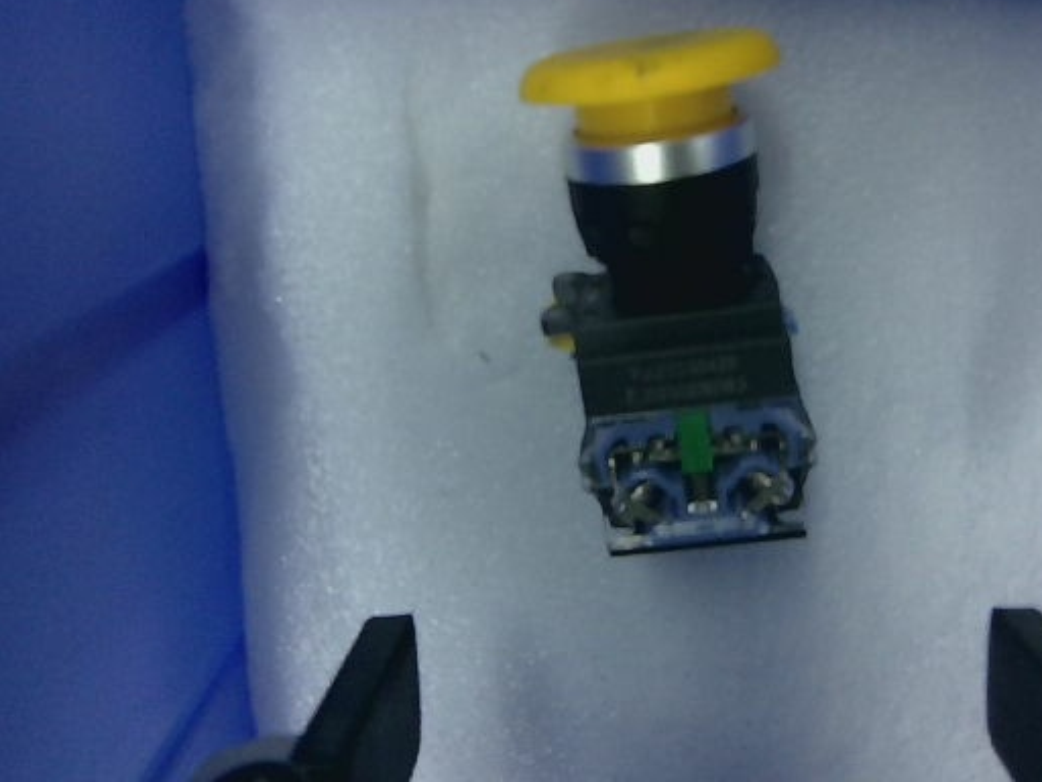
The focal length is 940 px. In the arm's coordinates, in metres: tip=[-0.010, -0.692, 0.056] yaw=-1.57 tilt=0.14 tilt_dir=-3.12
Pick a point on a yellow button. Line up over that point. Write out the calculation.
Yellow button: at (660, 88)
Spot straight below the gripper: (684, 550)
Error right in the image ≈ -0.005 m
Error up in the image ≈ 0.090 m
Image right, in the arm's axes = (cos(yaw), sin(yaw)) = (cos(-1.57), sin(-1.57)) = (0.001, -1.000)
Image up, in the arm's axes = (-sin(yaw), cos(yaw)) = (1.000, 0.001)
Move = error right * image right + error up * image up = -0.005 * (0.001, -1.000) + 0.090 * (1.000, 0.001) = (0.090, 0.005) m
Goal = tip + move = (-0.010, -0.692) + (0.090, 0.005) = (0.080, -0.687) m
Length of the move = sqrt(0.090^2 + 0.005^2) = 0.090 m
Lined up to begin with (within 0.02 m)? 0.090 >= 0.02, so no
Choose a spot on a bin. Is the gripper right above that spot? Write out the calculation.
Bin: at (102, 577)
Spot straight below the gripper: (684, 550)
Error right in the image ≈ -0.095 m
Error up in the image ≈ 0.016 m (measured in the arm's xy plane; from this camera angle, the point appears below the landing spot)
Image right, in the arm's axes = (cos(yaw), sin(yaw)) = (cos(-1.57), sin(-1.57)) = (0.001, -1.000)
Image up, in the arm's axes = (-sin(yaw), cos(yaw)) = (1.000, 0.001)
Move = error right * image right + error up * image up = -0.095 * (0.001, -1.000) + 0.016 * (1.000, 0.001) = (0.016, 0.095) m
Goal = tip + move = (-0.010, -0.692) + (0.016, 0.095) = (0.006, -0.597) m
Length of the move = sqrt(0.016^2 + 0.095^2) = 0.096 m
Lined up (within 0.02 m)? 0.096 >= 0.02, so no
